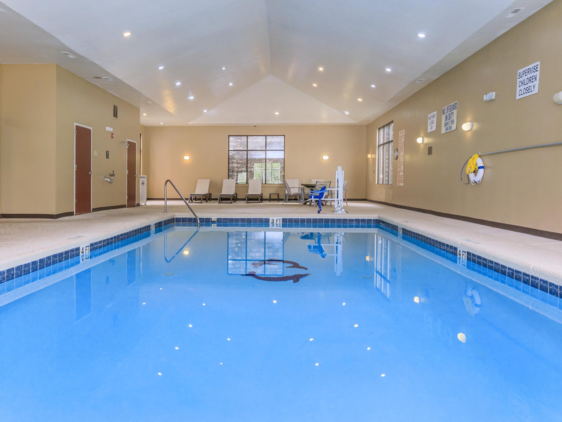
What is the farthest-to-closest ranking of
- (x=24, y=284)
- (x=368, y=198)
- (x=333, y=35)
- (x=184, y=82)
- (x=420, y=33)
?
(x=368, y=198), (x=184, y=82), (x=333, y=35), (x=420, y=33), (x=24, y=284)

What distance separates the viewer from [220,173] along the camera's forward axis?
43.3ft

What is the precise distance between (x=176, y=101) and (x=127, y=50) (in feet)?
12.6

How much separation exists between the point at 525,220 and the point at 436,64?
2988mm

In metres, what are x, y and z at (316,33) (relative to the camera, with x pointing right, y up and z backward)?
(0.62, 3.13, -7.05)

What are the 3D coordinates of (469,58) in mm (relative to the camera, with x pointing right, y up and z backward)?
(2933, 2370, -6198)

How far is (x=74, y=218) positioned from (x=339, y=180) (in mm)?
4940

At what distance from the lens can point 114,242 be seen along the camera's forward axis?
15.8 feet

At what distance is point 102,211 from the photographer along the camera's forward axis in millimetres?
7977

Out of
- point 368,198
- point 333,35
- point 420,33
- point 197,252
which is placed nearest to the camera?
point 197,252

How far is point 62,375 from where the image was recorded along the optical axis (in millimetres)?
1666

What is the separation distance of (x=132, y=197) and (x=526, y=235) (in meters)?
8.25

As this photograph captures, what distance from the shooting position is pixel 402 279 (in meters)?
3.43

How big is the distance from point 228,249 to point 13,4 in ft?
11.1

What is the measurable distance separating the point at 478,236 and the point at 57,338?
4.20m

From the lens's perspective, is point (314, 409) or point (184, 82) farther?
point (184, 82)

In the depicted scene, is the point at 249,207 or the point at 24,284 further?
the point at 249,207

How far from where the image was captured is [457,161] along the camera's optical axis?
667 cm

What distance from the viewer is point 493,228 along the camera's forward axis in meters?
5.50

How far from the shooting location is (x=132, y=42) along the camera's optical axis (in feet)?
19.1

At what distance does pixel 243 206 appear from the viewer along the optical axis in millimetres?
10405

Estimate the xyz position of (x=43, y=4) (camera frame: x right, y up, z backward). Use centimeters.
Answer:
(-256, 222, -429)

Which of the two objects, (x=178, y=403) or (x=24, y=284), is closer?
(x=178, y=403)
